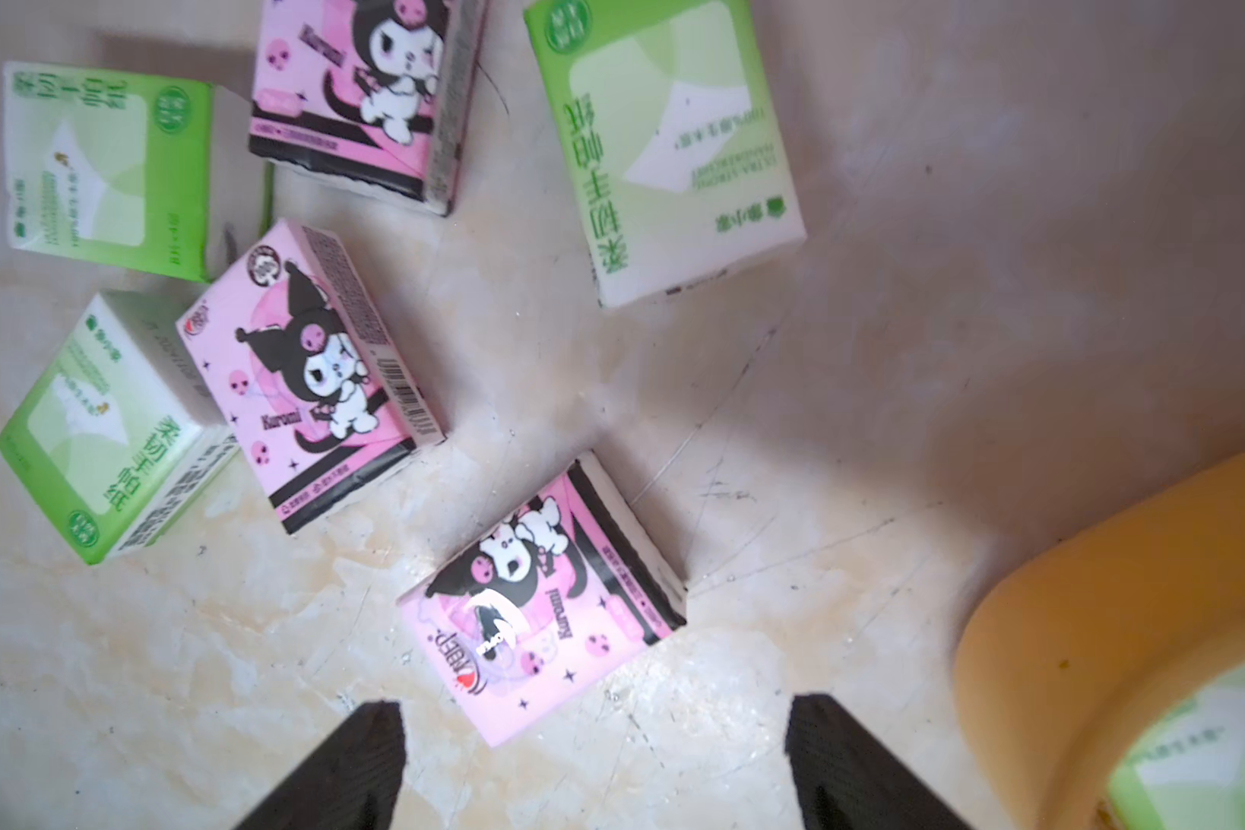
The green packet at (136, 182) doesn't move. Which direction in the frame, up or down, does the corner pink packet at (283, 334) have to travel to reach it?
up
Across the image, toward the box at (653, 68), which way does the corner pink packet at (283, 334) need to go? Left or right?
right
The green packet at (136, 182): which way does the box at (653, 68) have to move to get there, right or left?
left
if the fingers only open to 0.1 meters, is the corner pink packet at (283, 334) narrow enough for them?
Yes
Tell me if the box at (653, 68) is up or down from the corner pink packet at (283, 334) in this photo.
up
